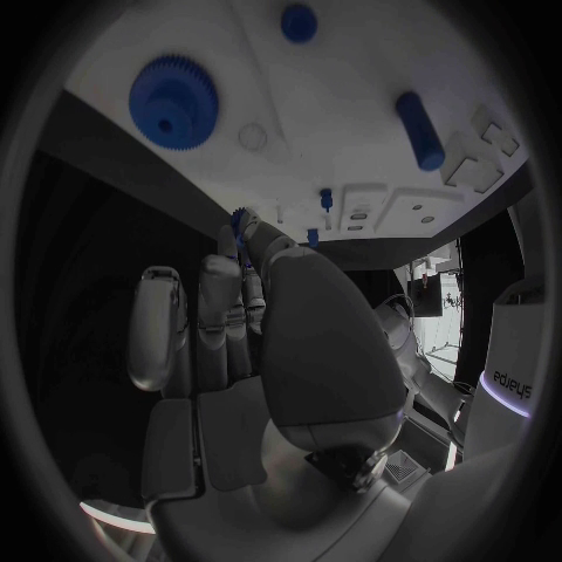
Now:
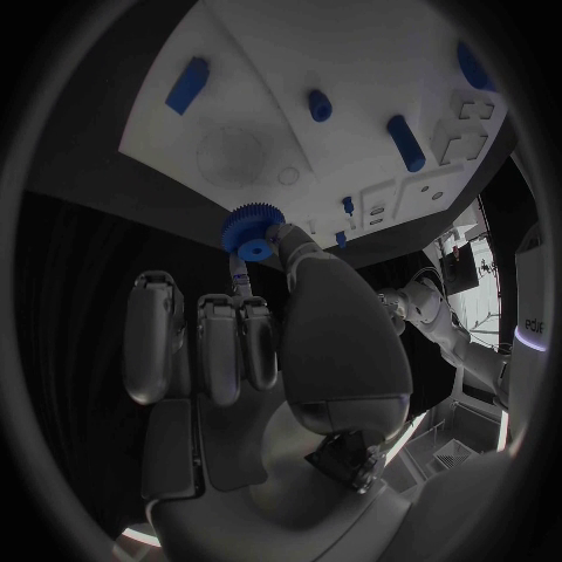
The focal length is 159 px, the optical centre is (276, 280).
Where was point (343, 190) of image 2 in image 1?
[323, 178]
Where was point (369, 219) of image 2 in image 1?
[348, 223]
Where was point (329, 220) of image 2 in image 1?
[301, 211]
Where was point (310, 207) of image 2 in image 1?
[279, 189]
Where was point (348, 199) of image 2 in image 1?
[327, 192]
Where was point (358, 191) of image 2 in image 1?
[341, 185]
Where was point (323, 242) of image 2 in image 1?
[294, 236]
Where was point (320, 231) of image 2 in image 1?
[289, 221]
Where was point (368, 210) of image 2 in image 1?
[348, 211]
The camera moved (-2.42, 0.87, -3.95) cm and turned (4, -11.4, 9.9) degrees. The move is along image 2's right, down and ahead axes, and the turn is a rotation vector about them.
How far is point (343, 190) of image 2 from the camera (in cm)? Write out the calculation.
In image 1: (323, 178)
Lens distortion: too large to triangulate
Estimated depth: about 17.7 cm
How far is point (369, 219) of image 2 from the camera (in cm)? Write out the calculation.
In image 1: (348, 223)
Lens distortion: too large to triangulate
Estimated depth: about 24.3 cm
